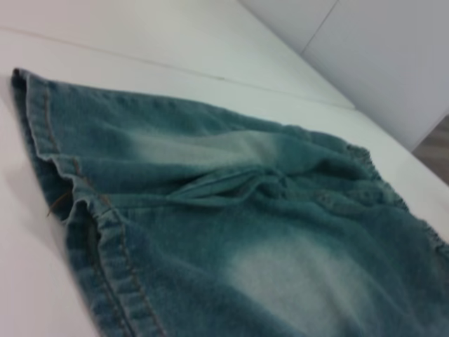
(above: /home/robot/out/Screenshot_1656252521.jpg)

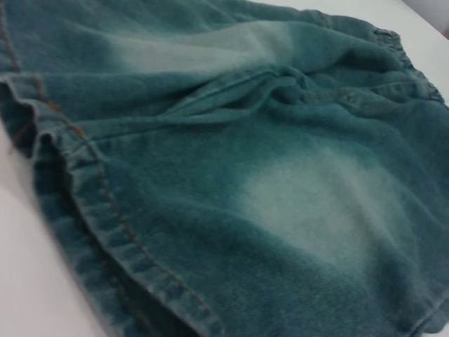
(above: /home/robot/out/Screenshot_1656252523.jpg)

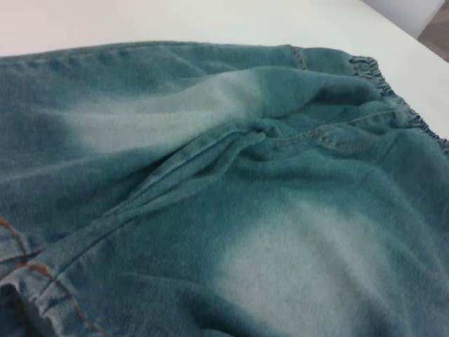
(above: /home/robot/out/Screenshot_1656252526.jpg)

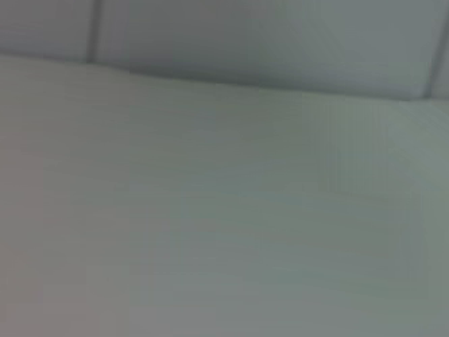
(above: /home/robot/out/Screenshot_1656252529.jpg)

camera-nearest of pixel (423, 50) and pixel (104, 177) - Pixel (104, 177)
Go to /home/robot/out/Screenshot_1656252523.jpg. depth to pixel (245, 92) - 32 centimetres
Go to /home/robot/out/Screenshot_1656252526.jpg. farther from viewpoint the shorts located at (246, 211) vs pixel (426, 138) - Pixel (426, 138)
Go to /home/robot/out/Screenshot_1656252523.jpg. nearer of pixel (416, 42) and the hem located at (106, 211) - The hem located at (106, 211)
